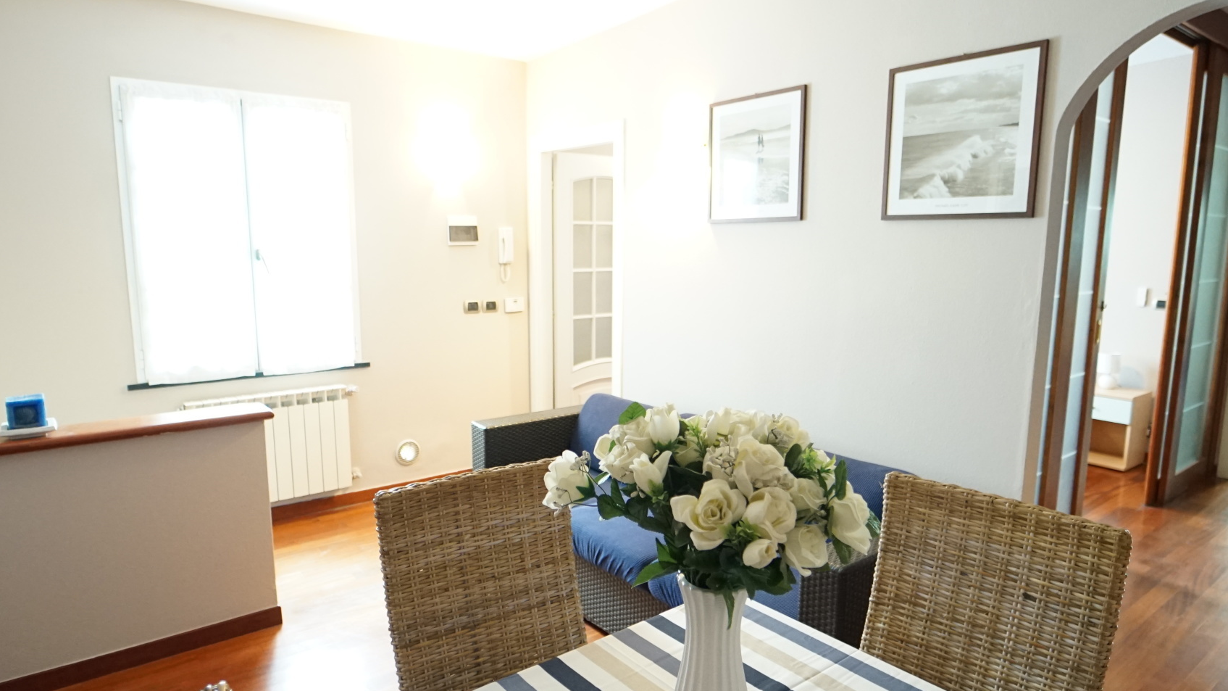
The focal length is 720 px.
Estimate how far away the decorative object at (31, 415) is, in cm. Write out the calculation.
Endpoints: (1, 427), (57, 426)
True span ≈ 18.9 cm
Apparent span = sqrt((57 - 1)^2 + (427 - 426)^2) = 56 px
Depth = focal length * true span / apparent span = 720 * 18.9 / 56 = 243.0 cm
